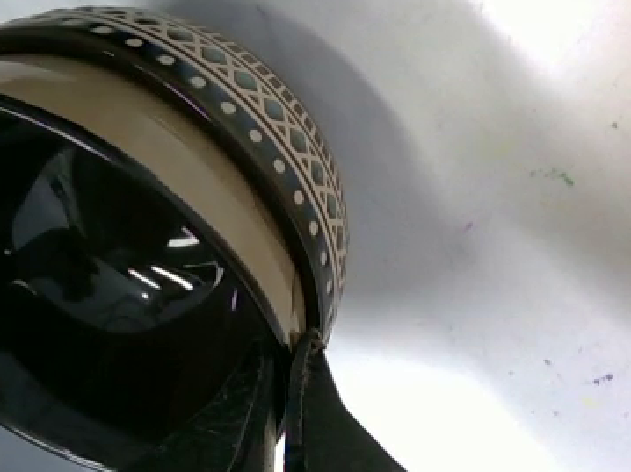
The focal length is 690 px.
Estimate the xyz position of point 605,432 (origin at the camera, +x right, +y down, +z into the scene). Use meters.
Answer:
(0.091, 0.062, 0.213)

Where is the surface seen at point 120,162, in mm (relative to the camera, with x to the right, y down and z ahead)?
(-33, -12, 118)

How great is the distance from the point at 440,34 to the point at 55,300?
126mm

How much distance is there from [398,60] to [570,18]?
0.041 metres

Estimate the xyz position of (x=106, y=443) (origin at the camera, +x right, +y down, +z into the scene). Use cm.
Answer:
(-5.7, 5.6, 18.3)

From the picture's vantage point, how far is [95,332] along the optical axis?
7.74 inches

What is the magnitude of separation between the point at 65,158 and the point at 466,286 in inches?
4.63

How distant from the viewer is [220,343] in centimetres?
18.9

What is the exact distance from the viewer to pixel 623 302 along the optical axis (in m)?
0.185

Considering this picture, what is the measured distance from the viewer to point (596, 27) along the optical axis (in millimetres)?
150

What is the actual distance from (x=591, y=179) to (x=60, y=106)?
4.81 inches

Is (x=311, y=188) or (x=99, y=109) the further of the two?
(x=311, y=188)

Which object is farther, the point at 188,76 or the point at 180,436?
the point at 188,76

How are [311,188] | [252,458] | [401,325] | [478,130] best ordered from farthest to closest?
[401,325] → [478,130] → [311,188] → [252,458]

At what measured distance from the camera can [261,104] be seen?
143 millimetres

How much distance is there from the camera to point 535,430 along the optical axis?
8.86 inches

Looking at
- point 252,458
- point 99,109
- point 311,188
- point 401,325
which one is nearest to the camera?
point 252,458

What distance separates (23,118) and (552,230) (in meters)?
0.130

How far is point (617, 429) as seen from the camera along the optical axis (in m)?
0.210

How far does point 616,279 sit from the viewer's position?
182mm

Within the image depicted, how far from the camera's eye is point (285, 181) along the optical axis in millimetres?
137

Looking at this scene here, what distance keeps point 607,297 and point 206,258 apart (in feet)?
0.360

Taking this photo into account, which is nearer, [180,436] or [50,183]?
[180,436]
